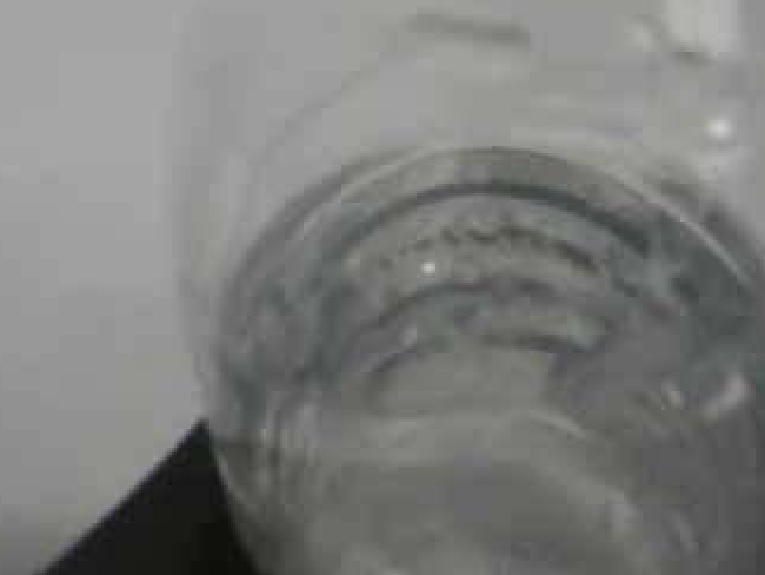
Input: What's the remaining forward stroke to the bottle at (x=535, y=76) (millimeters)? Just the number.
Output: 171
